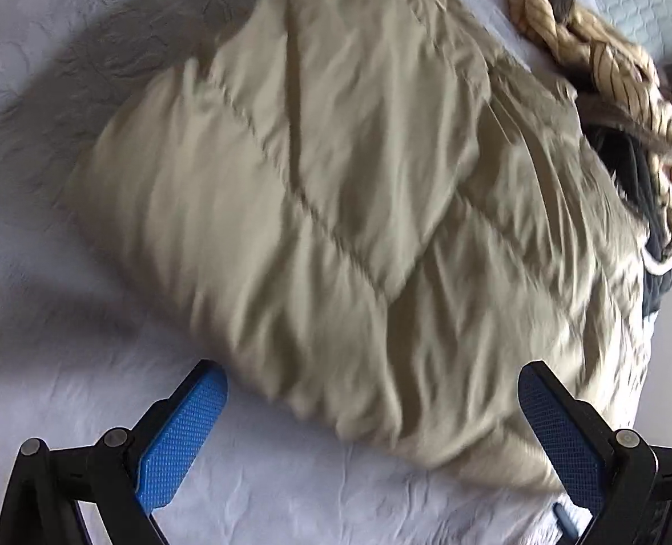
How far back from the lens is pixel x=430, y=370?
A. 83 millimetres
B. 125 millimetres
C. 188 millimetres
B. 125 millimetres

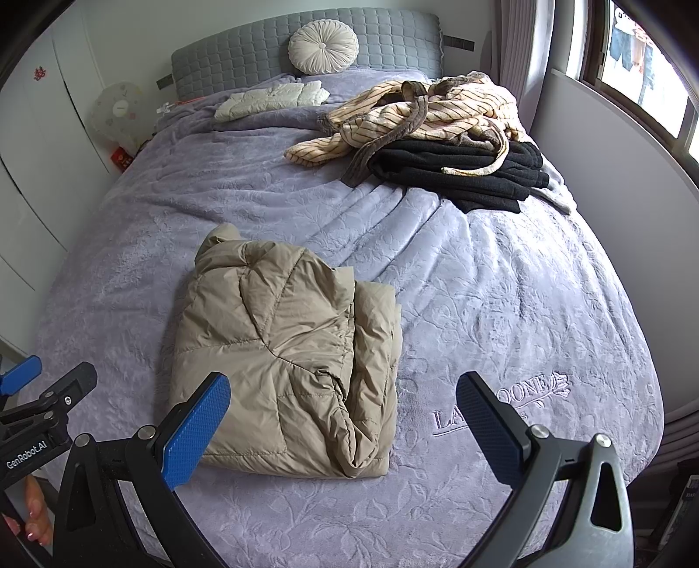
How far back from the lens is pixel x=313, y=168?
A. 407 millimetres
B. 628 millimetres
B. 628 millimetres

